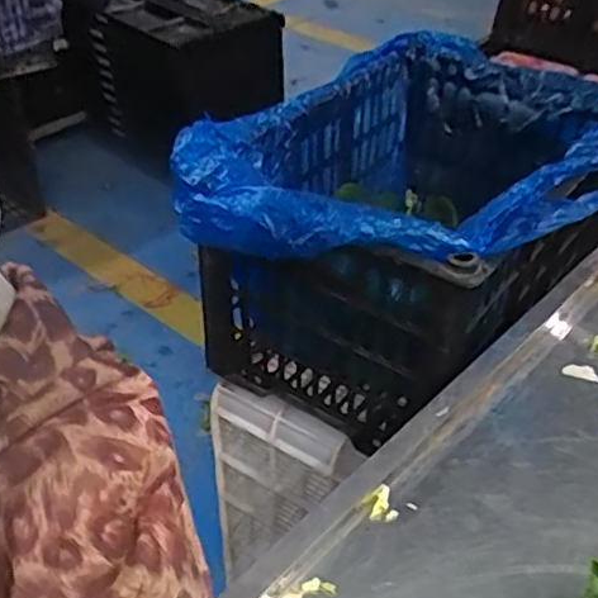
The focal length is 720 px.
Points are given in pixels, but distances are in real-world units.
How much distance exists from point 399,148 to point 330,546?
2.350 feet

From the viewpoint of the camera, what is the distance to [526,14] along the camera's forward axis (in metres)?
1.58

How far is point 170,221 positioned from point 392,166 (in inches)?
55.11

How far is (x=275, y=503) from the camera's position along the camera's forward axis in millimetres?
1061

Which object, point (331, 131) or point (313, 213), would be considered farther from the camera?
point (331, 131)

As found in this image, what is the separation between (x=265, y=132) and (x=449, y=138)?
1.142ft

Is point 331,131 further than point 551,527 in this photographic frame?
Yes

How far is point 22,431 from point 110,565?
7.4 cm

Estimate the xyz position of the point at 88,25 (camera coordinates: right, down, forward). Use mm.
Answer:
(-625, -798, 2228)

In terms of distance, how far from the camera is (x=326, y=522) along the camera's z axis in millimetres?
448

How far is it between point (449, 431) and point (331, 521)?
0.14 metres

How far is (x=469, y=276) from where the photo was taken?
618 mm

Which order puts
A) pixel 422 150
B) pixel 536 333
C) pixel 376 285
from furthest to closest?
1. pixel 422 150
2. pixel 376 285
3. pixel 536 333

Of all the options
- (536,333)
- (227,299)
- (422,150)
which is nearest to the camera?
(536,333)

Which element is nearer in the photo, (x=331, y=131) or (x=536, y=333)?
(x=536, y=333)

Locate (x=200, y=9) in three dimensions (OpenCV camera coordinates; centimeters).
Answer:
(-27.6, -80.1, 212.3)

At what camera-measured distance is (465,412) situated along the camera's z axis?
1.812 feet

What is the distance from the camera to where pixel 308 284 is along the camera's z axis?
29.55 inches

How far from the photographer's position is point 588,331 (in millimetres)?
652

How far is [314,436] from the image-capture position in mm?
869

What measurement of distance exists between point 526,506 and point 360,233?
0.892 feet

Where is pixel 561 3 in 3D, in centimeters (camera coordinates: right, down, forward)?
(52.7, -58.6, 154.0)

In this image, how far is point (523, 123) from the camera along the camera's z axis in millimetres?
983
